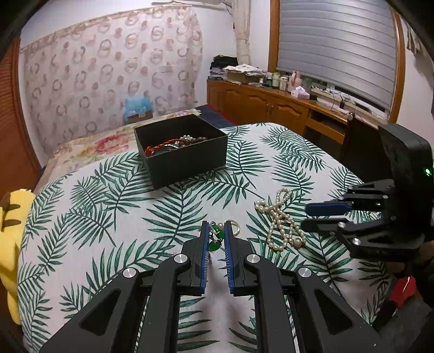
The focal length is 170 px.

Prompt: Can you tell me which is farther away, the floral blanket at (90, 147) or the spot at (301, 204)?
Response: The floral blanket at (90, 147)

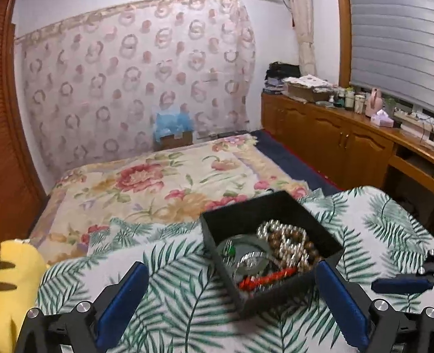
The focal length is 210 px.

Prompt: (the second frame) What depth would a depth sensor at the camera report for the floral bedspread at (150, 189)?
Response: Roughly 95.7 centimetres

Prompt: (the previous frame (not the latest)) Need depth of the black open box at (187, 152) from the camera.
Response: Roughly 22.5 centimetres

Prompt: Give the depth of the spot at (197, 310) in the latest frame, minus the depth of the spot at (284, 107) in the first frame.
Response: -105.3 centimetres

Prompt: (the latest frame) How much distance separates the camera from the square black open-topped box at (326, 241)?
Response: Roughly 21.0 centimetres

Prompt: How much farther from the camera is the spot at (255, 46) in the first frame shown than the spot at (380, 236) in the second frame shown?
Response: 128.5 centimetres

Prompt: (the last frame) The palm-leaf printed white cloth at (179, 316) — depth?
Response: Roughly 18.8 centimetres

